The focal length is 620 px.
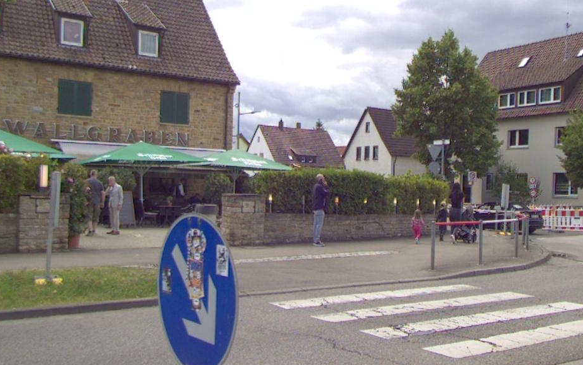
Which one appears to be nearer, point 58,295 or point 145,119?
point 58,295

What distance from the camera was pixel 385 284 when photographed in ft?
33.0

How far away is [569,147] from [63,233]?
28911 millimetres

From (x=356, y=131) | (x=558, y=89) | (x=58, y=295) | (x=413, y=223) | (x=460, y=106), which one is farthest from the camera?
(x=356, y=131)

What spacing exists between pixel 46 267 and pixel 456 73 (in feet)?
108

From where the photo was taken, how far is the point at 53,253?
12548mm

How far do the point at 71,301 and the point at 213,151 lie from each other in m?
17.4

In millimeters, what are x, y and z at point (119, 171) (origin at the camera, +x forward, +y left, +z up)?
(21150, 5816, 359)

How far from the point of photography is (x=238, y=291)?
9154 millimetres

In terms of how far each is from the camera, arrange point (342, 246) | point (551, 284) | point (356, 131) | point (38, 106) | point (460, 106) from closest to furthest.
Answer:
point (551, 284) < point (342, 246) < point (38, 106) < point (460, 106) < point (356, 131)

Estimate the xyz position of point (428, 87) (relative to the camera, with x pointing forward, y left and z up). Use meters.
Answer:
(38.62, -8.59, 5.69)

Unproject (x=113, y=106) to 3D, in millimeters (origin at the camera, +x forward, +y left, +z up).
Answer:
(27920, 7918, 3257)

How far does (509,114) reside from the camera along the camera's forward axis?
143 feet

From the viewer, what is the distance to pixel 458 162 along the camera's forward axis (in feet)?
129

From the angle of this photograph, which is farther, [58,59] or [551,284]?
[58,59]

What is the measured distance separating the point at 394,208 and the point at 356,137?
41.0m

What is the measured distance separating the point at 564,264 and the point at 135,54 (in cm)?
2165

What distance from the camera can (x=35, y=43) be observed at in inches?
1040

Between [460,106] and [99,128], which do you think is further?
[460,106]

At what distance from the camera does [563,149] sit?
35.7 m

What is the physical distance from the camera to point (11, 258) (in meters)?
11.8

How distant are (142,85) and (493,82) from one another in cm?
2771

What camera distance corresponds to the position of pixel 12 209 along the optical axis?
530 inches
